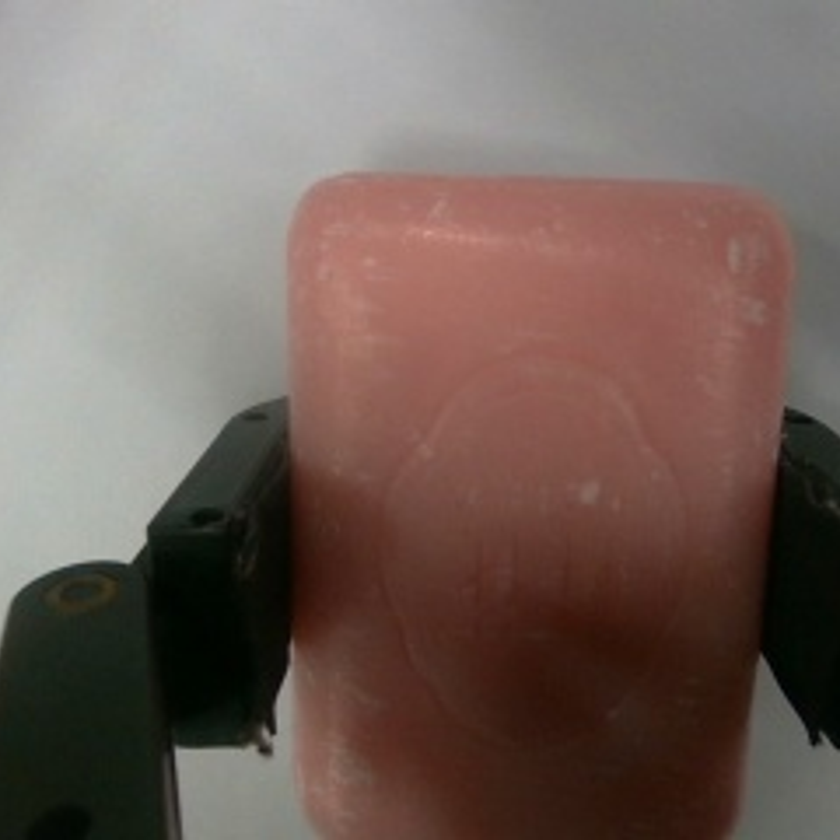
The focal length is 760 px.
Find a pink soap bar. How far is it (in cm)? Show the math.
Pixel: (540, 320)
Edge pixels: (295, 507), (768, 507)
Apparent span = 768 - 295 = 473 px
True span: about 4.4 cm
Depth = focal length * true span / apparent span = 760 * 4.4 / 473 = 7.1 cm
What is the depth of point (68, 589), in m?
0.063
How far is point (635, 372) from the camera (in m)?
0.066
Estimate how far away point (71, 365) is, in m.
0.108
